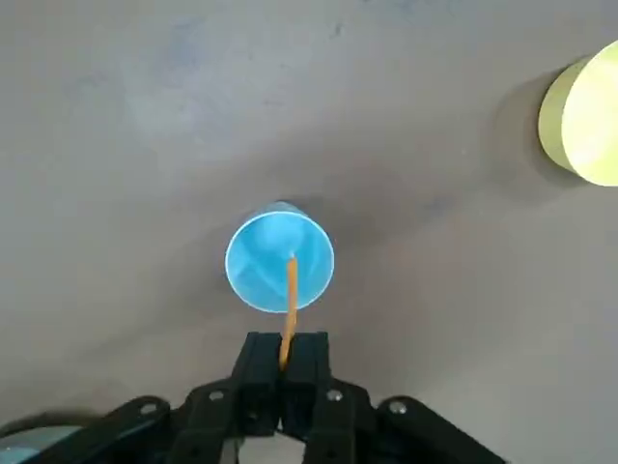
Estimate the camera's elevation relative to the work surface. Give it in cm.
approx. 32.7 centimeters
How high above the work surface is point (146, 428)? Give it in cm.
approx. 24.9 centimeters
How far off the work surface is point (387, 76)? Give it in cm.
approx. 0.0 centimeters
